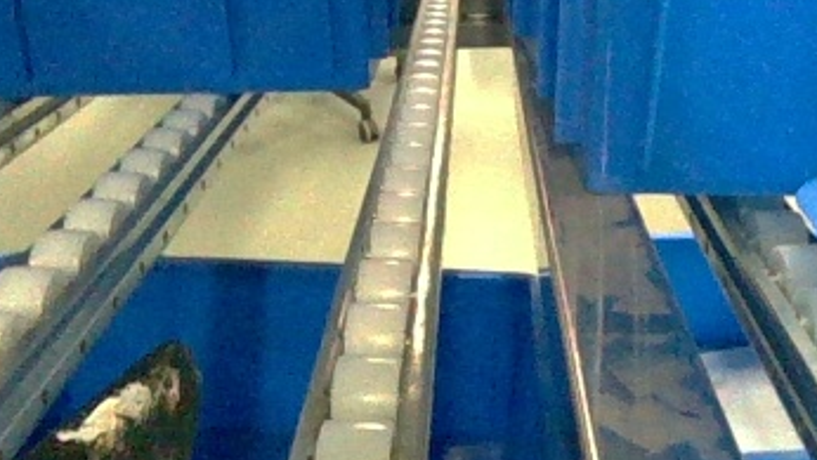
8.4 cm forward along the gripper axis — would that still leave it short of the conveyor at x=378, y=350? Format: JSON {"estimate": true}
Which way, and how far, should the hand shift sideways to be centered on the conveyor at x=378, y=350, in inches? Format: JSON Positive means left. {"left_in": 2.3}
